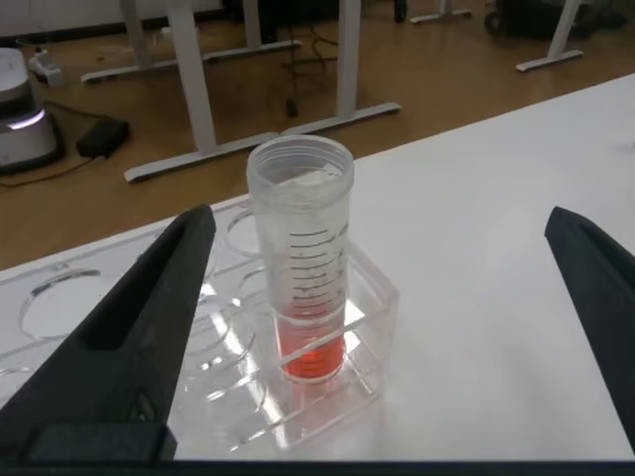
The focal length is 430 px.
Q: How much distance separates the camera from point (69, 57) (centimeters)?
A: 237.1 cm
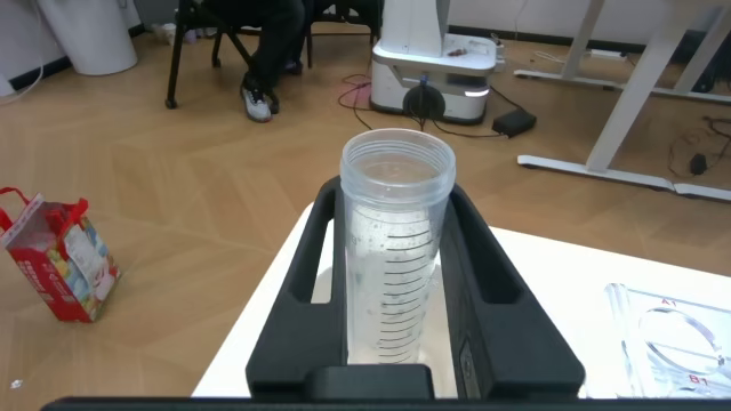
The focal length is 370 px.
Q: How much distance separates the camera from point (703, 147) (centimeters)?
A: 168.4 cm
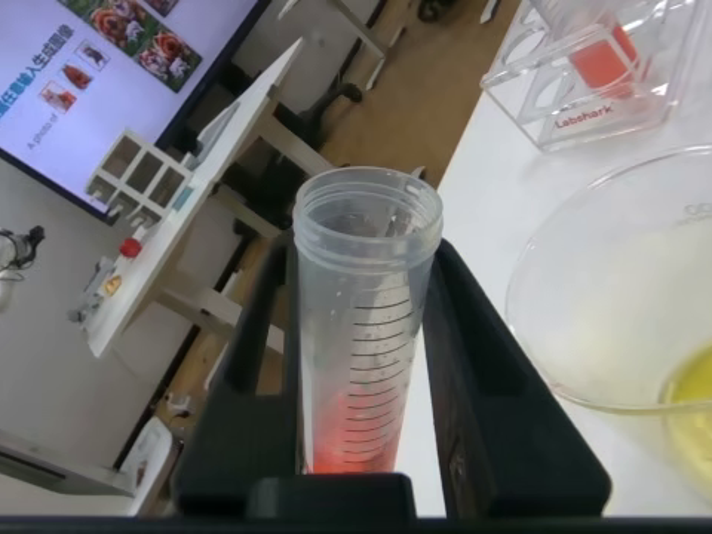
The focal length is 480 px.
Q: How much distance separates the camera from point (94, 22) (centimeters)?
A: 242.9 cm
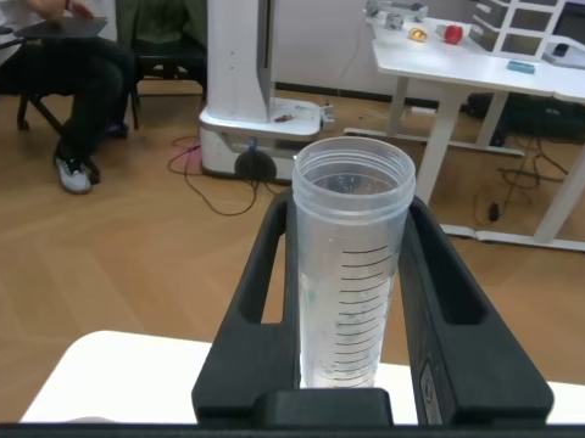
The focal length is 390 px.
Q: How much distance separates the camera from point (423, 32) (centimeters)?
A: 168.4 cm
